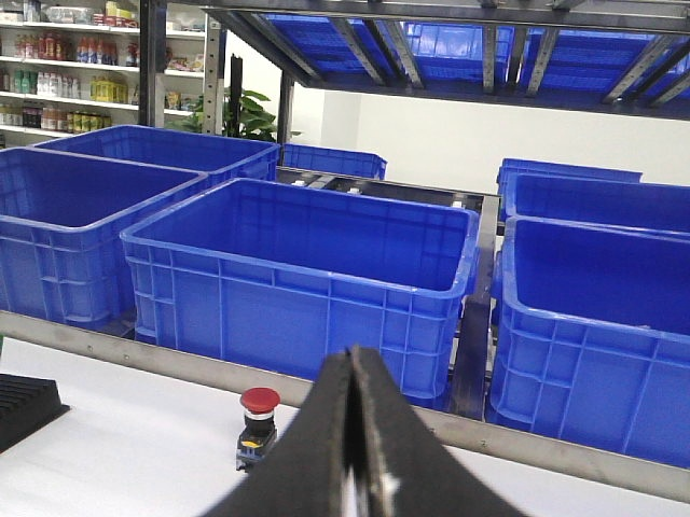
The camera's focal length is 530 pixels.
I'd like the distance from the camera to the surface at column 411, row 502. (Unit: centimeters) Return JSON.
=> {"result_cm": 6.3}
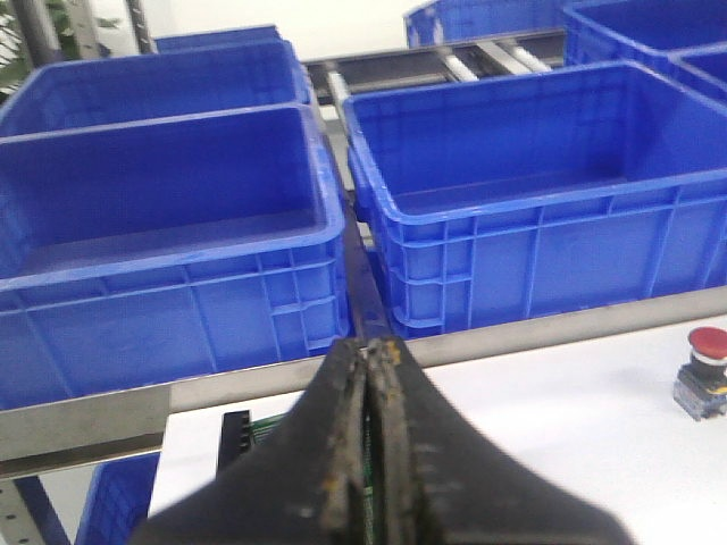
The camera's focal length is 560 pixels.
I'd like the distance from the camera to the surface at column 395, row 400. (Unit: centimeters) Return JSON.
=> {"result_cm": 9.3}
